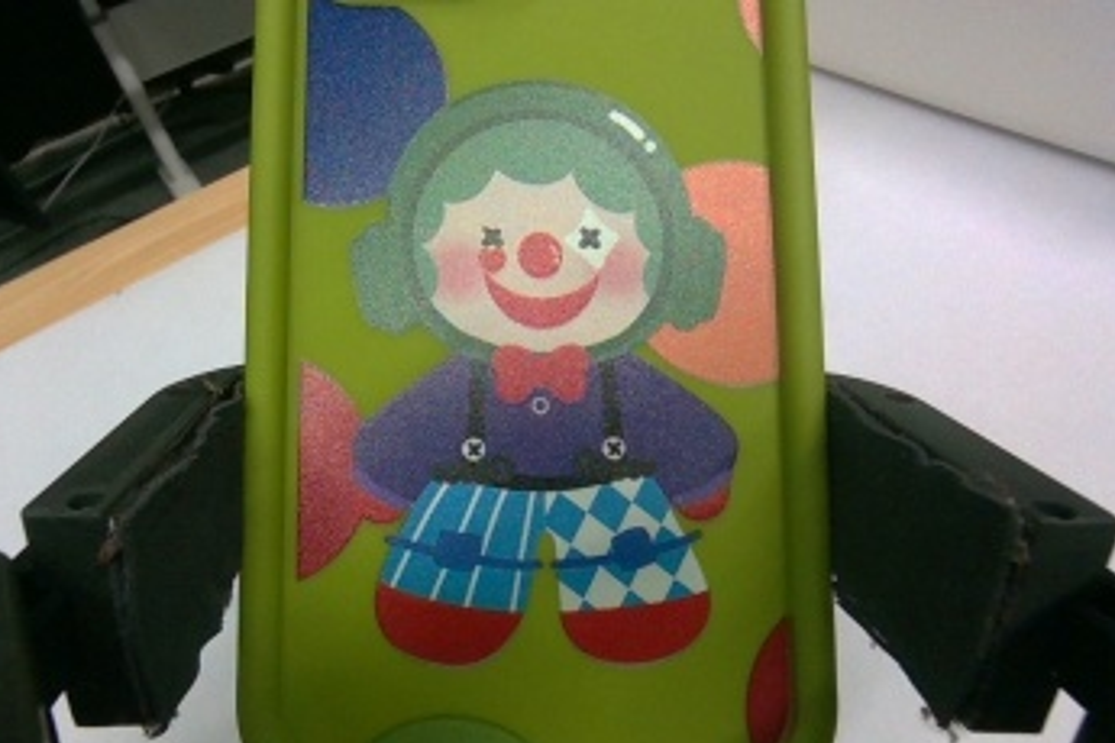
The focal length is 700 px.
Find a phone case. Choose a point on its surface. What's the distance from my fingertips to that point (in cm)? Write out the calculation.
Where the fingertips would meet: pixel (522, 435), depth ≈ 11.4 cm
Phone case: pixel (534, 605), depth ≈ 8.2 cm
Forward = object depth - fingertip depth = 8.2 - 11.4 = -3.2 cm
Right of the fingertips ≈ -0.1 cm
Down from the fingertips ≈ 1.8 cm
Total distance = √(forward² + right² + down²) = √((-3.2)² + (-0.1)² + 1.8²) = 3.7 cm
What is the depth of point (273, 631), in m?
0.082
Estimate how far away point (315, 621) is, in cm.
8.2
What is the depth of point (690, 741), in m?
0.083
